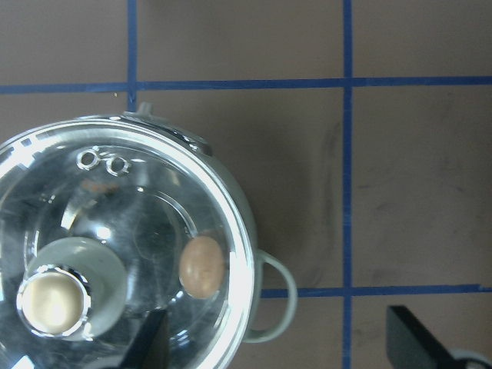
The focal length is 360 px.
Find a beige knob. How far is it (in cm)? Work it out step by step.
Pixel: (51, 299)
Edge pixels: (20, 296), (83, 309)
Size in pixels = sqrt((83 - 20)^2 + (309 - 296)^2) = 64 px
True size ≈ 4.1 cm
Distance = focal length * true size / size in pixels = 360 * 4.1 / 64 = 23.1 cm
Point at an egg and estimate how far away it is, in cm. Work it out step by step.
Pixel: (202, 265)
Edge pixels: (202, 236), (202, 298)
Size in pixels = 298 - 236 = 62 px
True size ≈ 5.1 cm
Distance = focal length * true size / size in pixels = 360 * 5.1 / 62 = 29.6 cm
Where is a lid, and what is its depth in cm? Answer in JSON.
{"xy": [121, 226], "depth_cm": 32.2}
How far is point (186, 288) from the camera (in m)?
0.296
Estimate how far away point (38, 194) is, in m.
0.289
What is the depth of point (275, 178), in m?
0.393
